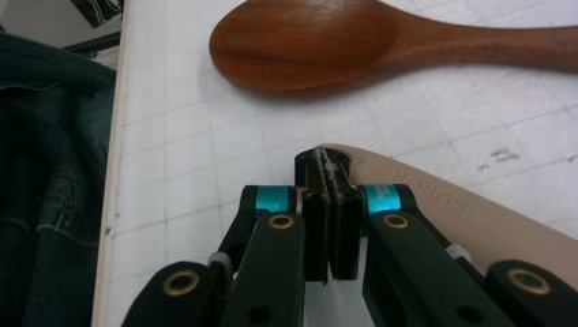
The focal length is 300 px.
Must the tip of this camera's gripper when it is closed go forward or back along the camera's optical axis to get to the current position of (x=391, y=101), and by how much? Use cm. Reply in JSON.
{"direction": "forward", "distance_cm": 2.0}

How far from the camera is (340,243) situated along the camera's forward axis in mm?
73

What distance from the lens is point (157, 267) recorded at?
0.376 ft

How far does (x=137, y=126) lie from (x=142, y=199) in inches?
1.72

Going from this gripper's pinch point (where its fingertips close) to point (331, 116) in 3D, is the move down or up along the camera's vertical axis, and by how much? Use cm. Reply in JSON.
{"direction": "up", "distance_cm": 2.7}

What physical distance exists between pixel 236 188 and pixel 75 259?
0.455ft

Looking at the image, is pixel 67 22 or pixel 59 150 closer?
pixel 59 150

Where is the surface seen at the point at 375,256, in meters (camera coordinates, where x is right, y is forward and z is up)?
(0.019, 0.065, -0.021)

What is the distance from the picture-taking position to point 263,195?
0.08 metres

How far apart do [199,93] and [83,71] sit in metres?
0.26

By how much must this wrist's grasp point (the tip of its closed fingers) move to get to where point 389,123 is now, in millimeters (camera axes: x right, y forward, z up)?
(34, 15, 23)

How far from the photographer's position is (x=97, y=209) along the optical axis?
223 millimetres

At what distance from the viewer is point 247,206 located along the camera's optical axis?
7.6 cm

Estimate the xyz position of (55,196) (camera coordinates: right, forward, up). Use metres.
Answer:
(-0.158, 0.198, -0.023)

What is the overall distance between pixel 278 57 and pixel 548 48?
0.11m

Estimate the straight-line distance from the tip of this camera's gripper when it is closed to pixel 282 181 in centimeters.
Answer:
1.5

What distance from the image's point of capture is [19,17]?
1.44 meters

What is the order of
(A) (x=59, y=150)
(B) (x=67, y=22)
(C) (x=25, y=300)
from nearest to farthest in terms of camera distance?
1. (C) (x=25, y=300)
2. (A) (x=59, y=150)
3. (B) (x=67, y=22)

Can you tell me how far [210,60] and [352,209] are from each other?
0.13 meters

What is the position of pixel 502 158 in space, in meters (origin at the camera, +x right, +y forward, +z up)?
(0.080, 0.111, 0.002)

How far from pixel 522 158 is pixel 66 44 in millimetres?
1668

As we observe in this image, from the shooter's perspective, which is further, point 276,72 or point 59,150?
point 59,150

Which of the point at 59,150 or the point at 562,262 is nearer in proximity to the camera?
the point at 562,262

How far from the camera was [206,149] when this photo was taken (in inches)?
5.41

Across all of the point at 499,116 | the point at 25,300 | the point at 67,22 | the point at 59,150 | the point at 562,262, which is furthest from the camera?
the point at 67,22

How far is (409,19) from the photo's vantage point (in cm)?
13.4

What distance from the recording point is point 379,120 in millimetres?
128
